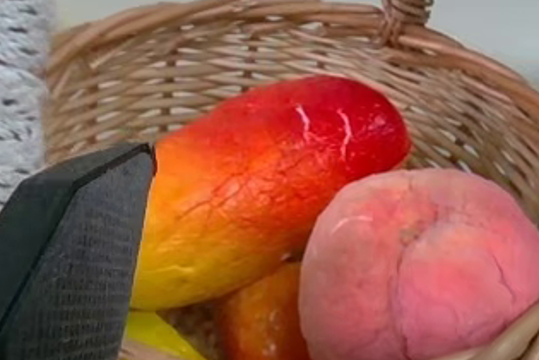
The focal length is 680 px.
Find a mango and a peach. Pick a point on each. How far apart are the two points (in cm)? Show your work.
Mango: pixel (252, 180), depth ≈ 20.6 cm
Peach: pixel (414, 264), depth ≈ 16.0 cm
Offset in the image plane ≈ 4.6 cm
Depth offset = 20.6 − 16.0 = 4.6 cm
Straight-line distance = √(offset in the image plane² + depth offset²) = √(4.6² + 4.6²) = 6.5 cm
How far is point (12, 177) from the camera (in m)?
0.122
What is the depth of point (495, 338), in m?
0.147
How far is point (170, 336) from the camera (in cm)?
19.4
